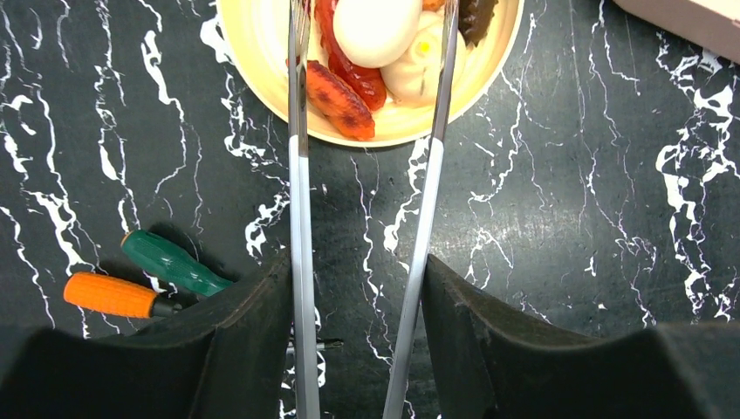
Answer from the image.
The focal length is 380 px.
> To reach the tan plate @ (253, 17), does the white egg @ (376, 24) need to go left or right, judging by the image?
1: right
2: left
2
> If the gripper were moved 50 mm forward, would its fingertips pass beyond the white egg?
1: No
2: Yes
1
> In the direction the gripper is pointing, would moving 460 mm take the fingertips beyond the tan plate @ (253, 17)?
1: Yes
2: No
1
